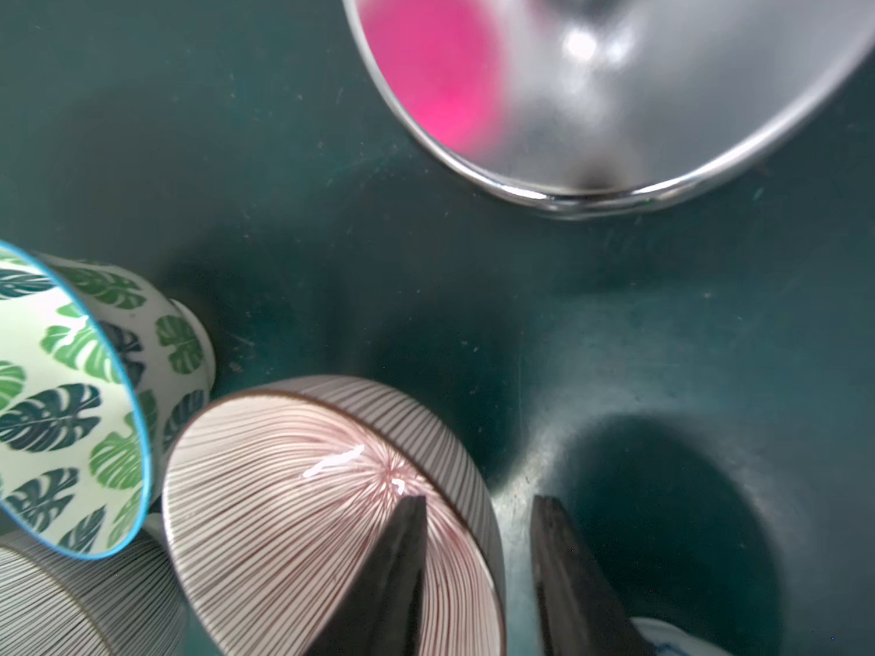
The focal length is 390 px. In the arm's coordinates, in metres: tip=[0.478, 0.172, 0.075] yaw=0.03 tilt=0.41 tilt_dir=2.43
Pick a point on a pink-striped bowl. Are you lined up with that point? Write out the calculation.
Pink-striped bowl: pixel (295, 462)
Spot straight below the gripper: (467, 519)
Offset right in the image ~ -0.071 m
Offset up in the image ~ -0.013 m (as if seen from straight overhead; perspective puts the point's pixel above the landing spot)
Image right, in the arm's axes = (cos(yaw), sin(yaw)) = (cos(0.03), sin(0.03)) = (1.000, 0.030)
Image up, in the arm's axes = (-sin(yaw), cos(yaw)) = (-0.030, 1.000)
Move = offset right * image right + offset up * image up = -0.071 * (1.000, 0.030) + (-0.013) * (-0.030, 1.000) = (-0.071, -0.015) m
Goal = tip + move = (0.478, 0.172) + (-0.071, -0.015) = (0.407, 0.157) m
Distance to move = sqrt((-0.071)**2 + (-0.015)**2) = 0.073 m
Lined up (within 0.02 m)? 0.073 >= 0.02, so no
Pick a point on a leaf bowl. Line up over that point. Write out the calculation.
Leaf bowl: pixel (70, 362)
Spot straight below the gripper: (467, 519)
Offset right in the image ~ -0.214 m
Offset up in the image ~ 0.001 m
Image right, in the arm's axes = (cos(yaw), sin(yaw)) = (cos(0.03), sin(0.03)) = (1.000, 0.030)
Image up, in the arm's axes = (-sin(yaw), cos(yaw)) = (-0.030, 1.000)
Move = offset right * image right + offset up * image up = -0.214 * (1.000, 0.030) + 0.001 * (-0.030, 1.000) = (-0.214, -0.005) m
Goal = tip + move = (0.478, 0.172) + (-0.214, -0.005) = (0.264, 0.167) m
Distance to move = sqrt((-0.214)**2 + (-0.005)**2) = 0.214 m
Lined up to begin with (within 0.02 m)? 0.214 >= 0.02, so no
